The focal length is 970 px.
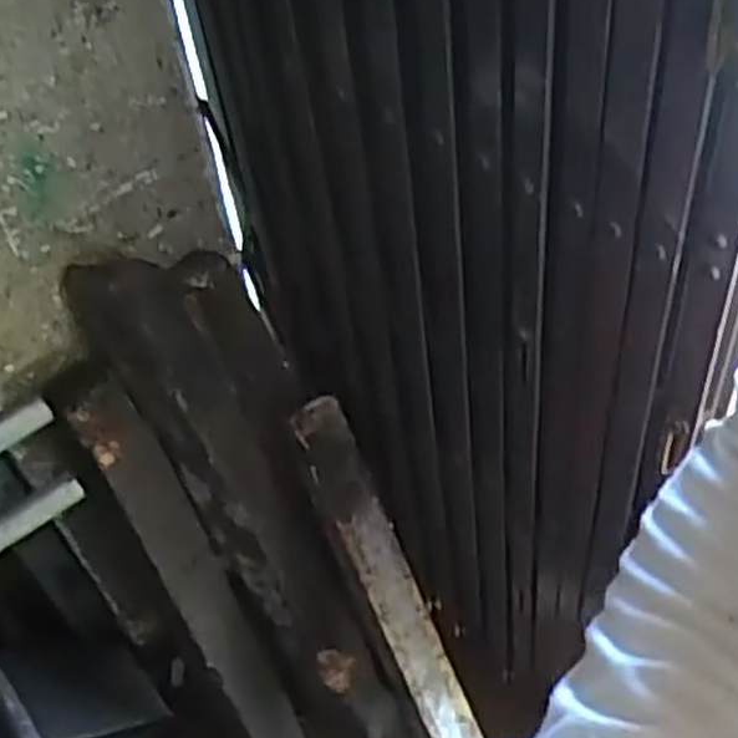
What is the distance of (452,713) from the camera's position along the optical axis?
109.7 centimetres

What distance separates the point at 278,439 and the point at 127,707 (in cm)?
50.6

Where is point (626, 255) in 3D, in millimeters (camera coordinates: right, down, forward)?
(161, -71, 600)

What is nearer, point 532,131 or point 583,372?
point 532,131

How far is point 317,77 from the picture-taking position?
0.739 m

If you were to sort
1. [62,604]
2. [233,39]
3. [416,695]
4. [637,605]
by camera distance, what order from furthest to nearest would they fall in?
1. [62,604]
2. [416,695]
3. [233,39]
4. [637,605]

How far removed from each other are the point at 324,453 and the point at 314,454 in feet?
0.036

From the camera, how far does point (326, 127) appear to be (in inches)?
30.73

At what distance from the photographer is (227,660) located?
113.3 cm

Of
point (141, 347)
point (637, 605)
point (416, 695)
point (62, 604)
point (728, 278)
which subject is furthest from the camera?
point (62, 604)

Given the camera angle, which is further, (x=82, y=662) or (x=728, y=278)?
(x=82, y=662)

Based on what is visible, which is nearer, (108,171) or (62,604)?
(108,171)

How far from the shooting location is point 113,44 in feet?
2.744

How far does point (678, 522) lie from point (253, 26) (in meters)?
0.601

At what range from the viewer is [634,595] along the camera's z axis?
304 mm

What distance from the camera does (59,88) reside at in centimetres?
82.3

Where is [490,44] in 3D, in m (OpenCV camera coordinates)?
(0.072, -0.193, 0.566)

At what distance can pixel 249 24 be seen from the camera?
0.782m

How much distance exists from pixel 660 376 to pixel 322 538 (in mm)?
525

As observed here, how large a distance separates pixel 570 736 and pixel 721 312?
369mm

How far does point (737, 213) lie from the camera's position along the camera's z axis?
1.699 feet

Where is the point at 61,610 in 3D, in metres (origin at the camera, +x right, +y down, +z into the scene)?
(-0.392, 0.308, 1.260)

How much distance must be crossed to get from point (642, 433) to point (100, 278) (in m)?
0.512
